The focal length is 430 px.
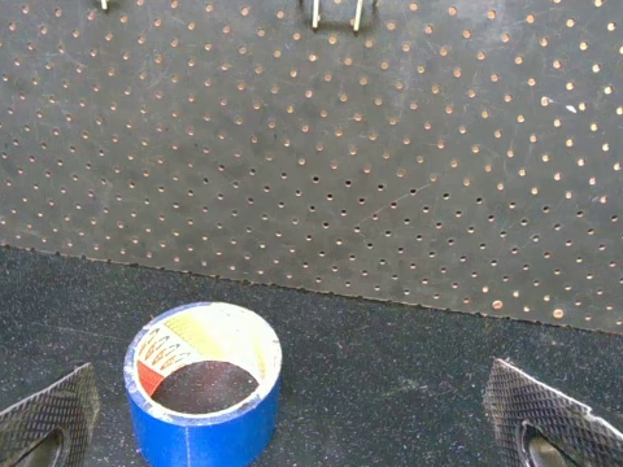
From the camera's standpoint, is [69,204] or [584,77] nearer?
[584,77]

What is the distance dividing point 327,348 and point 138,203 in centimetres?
20.8

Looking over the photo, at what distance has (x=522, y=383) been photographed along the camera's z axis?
0.09 metres

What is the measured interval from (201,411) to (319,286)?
0.16 m

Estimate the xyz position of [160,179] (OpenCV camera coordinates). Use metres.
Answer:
(-0.131, -0.046, 0.362)

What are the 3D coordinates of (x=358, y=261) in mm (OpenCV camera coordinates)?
(41, 25, 376)

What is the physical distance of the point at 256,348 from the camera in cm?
26.7

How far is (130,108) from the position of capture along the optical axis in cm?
33.9

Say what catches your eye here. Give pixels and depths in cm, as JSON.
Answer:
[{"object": "pegboard", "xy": [401, 155], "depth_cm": 33.7}, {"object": "tape roll", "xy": [205, 382], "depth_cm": 28.6}]

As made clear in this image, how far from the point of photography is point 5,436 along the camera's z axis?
0.06 metres

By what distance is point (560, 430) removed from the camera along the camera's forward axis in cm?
7.5

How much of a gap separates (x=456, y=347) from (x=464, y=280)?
60 millimetres

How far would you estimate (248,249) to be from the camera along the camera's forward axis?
38.1 cm

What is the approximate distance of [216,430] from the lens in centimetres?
20.6

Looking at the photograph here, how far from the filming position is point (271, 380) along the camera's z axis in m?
0.23

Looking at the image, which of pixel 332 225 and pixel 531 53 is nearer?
pixel 531 53
